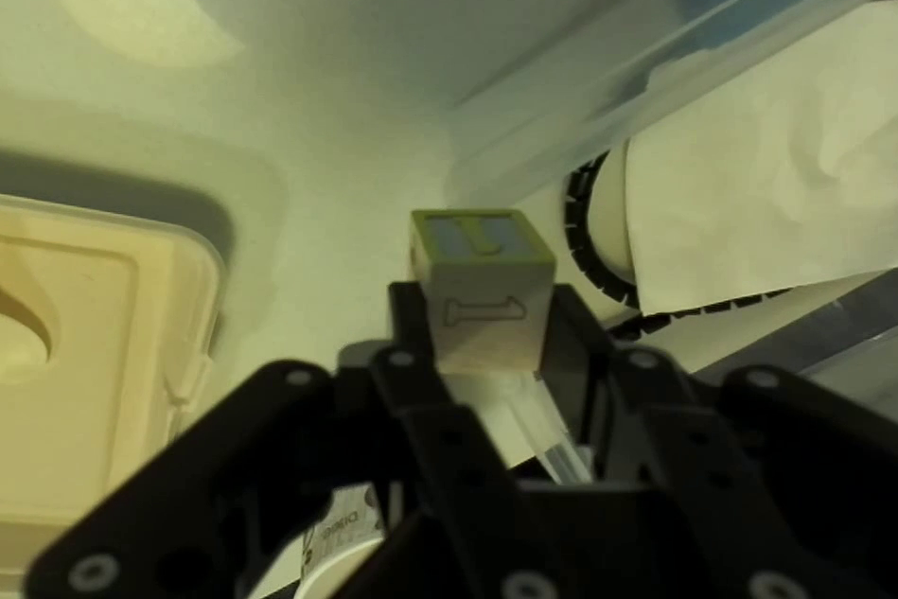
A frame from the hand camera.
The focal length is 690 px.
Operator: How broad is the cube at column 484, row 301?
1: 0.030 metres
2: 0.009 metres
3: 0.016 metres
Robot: 1: 0.030 metres
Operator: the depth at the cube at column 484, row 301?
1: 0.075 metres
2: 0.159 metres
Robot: 2: 0.159 metres
